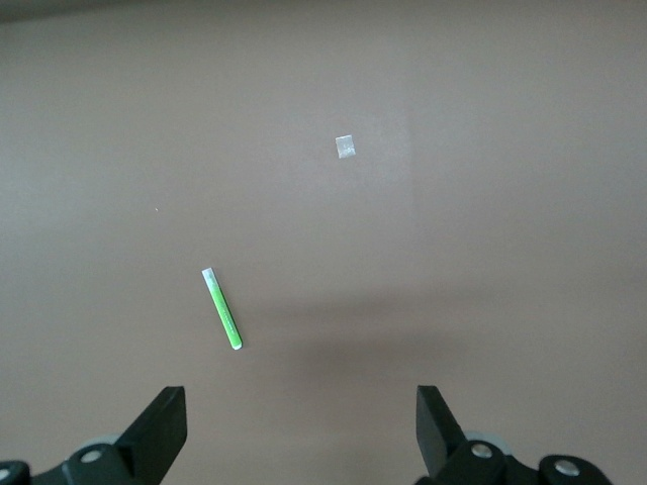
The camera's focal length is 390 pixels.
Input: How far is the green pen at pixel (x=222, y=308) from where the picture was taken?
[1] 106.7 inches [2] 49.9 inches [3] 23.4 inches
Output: [3] 23.4 inches
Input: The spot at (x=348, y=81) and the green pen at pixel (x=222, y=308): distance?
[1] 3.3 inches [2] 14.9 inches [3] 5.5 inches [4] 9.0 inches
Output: [2] 14.9 inches
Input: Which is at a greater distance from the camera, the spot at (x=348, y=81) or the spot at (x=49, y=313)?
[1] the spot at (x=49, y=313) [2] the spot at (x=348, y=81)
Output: [1] the spot at (x=49, y=313)
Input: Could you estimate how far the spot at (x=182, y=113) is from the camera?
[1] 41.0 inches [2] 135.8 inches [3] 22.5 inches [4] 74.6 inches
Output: [3] 22.5 inches
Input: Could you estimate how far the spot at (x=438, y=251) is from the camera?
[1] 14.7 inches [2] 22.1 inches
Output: [2] 22.1 inches
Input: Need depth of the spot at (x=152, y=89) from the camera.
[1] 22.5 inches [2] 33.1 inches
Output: [1] 22.5 inches
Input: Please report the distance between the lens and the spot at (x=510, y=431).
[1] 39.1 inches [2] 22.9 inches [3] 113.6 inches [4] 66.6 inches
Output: [2] 22.9 inches
